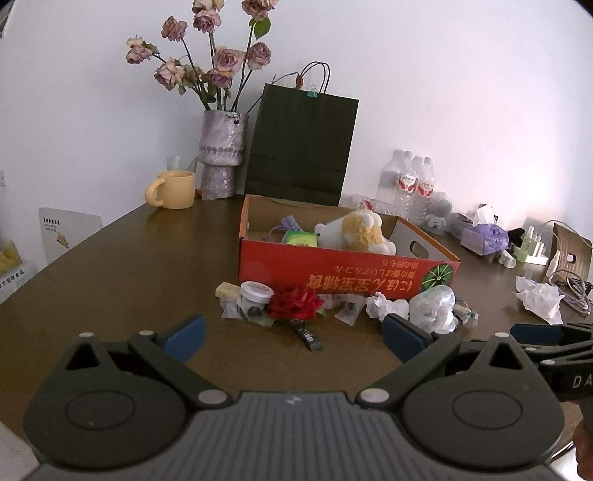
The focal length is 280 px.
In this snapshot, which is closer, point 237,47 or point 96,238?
point 96,238

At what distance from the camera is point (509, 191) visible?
81.9 cm

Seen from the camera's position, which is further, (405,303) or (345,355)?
(405,303)

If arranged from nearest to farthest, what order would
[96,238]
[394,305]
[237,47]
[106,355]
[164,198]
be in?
1. [106,355]
2. [394,305]
3. [96,238]
4. [164,198]
5. [237,47]

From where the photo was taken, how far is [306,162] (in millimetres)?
697

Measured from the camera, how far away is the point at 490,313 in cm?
38.4

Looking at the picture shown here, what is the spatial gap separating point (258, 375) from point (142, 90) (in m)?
0.927

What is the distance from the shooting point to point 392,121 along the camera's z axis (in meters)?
0.751

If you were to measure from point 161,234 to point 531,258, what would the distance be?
3.711 ft

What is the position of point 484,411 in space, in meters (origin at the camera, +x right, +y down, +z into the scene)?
(0.044, 0.038, 0.044)

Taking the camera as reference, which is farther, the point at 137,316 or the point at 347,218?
the point at 347,218

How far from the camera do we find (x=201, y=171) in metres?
0.767

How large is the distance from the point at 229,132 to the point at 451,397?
2.398ft

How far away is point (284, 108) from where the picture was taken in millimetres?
651

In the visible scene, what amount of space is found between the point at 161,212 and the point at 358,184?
57.9 centimetres

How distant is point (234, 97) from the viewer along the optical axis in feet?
2.376

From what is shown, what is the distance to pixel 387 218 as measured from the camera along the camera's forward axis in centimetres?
57.7

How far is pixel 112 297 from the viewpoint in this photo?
0.279m

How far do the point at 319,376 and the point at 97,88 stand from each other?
1.110 m

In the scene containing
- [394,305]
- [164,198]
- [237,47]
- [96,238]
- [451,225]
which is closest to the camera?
[394,305]

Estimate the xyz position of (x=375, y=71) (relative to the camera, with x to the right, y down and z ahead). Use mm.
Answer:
(246, -538, 689)

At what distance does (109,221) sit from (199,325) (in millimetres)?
1023

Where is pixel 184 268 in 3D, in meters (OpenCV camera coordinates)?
(-0.159, 0.029, 0.377)
